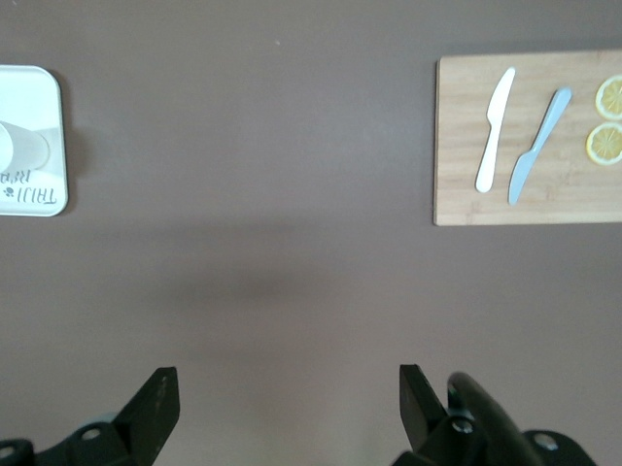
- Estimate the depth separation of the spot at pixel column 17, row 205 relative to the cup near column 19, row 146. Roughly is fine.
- ~78 millimetres
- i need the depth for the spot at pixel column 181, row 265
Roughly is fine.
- ~593 millimetres
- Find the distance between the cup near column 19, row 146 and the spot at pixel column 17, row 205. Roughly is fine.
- ~126 millimetres
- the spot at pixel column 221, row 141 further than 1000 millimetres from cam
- Nope
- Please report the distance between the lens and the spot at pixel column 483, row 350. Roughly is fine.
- ~602 millimetres
